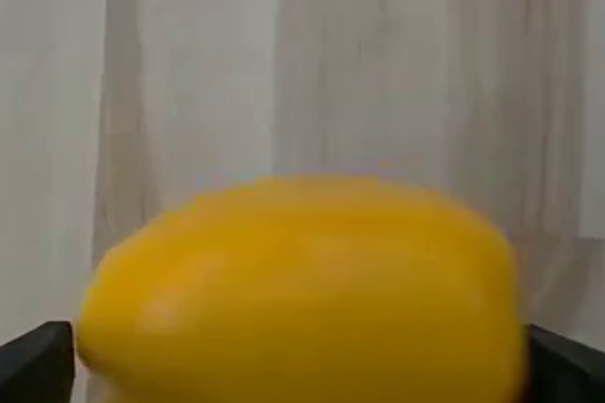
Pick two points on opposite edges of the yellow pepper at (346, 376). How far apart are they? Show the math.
Actual span ≈ 6.6 cm
Edges: (101, 376), (522, 376)
Apparent span = 522 − 101 = 421 px
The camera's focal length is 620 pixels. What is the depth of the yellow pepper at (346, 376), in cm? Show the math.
Distance from the camera = focal length × actual span ÷ apparent span = 620 × 6.6 ÷ 421 = 9.7 cm
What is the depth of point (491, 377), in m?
0.091
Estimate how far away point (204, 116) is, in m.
0.163
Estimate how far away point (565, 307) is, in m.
0.154
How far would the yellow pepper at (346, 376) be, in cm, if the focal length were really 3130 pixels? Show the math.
Distance from the camera = focal length × actual span ÷ apparent span = 3130 × 6.6 ÷ 421 = 49.1 cm
